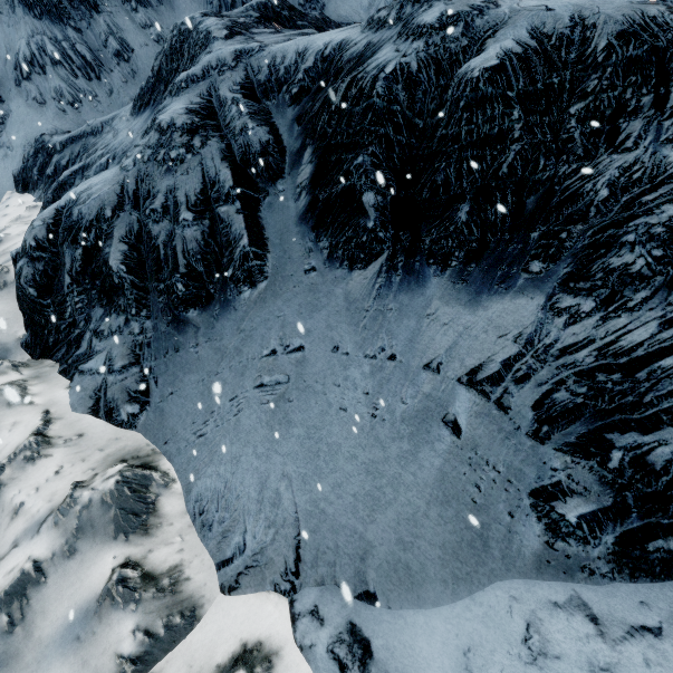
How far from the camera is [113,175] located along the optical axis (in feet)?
21.8

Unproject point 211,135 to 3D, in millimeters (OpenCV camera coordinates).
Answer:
(-2217, -3538, 6323)

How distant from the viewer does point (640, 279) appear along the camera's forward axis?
307 cm

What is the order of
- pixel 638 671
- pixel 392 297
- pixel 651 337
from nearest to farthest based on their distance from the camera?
pixel 638 671 < pixel 651 337 < pixel 392 297

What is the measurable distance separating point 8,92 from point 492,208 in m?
19.9

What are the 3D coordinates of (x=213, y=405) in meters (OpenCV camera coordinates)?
(-1.50, 0.85, 4.29)

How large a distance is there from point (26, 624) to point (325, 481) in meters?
2.72

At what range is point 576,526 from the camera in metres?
2.74

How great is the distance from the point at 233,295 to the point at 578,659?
4.91m

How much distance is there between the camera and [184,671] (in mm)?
2746

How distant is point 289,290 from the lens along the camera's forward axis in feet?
15.7

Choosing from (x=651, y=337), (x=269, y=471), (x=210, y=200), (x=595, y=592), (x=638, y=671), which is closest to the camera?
(x=638, y=671)

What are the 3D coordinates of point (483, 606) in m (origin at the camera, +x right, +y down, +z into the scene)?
(1.15, 2.13, 2.79)

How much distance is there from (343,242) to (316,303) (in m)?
0.92

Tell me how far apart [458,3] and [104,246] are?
615 centimetres

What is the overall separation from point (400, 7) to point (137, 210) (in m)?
5.16

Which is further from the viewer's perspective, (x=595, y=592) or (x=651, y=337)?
(x=651, y=337)

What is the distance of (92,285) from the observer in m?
5.73

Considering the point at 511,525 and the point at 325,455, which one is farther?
the point at 325,455

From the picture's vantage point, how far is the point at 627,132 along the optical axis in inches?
139

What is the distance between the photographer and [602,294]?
10.4 feet

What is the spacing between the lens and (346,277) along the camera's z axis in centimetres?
470

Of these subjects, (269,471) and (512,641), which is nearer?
(512,641)
